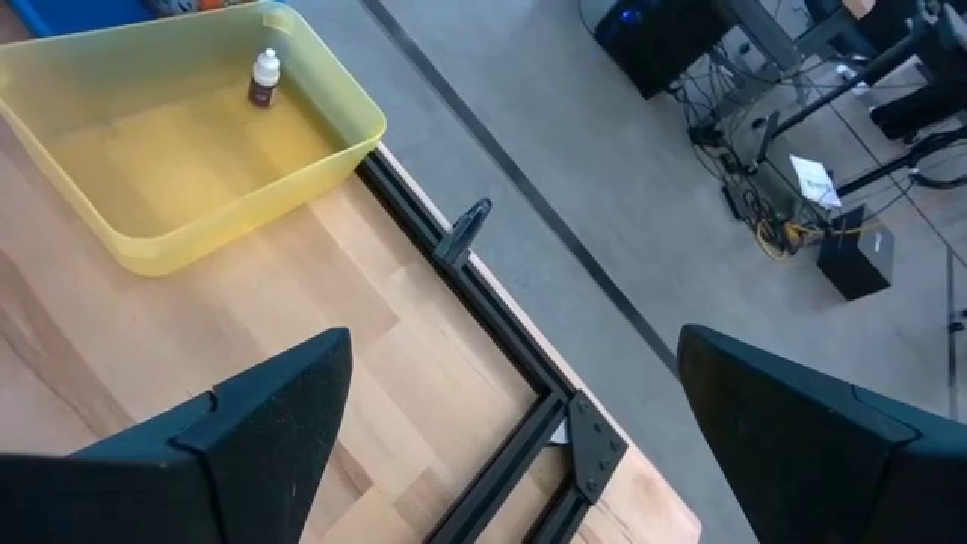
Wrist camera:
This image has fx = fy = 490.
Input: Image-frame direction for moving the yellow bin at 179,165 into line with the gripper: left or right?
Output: right
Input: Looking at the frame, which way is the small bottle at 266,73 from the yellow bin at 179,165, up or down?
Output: up
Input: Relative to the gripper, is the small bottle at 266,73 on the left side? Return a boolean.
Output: true
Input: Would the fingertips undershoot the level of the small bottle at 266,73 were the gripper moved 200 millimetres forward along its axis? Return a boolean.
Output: true
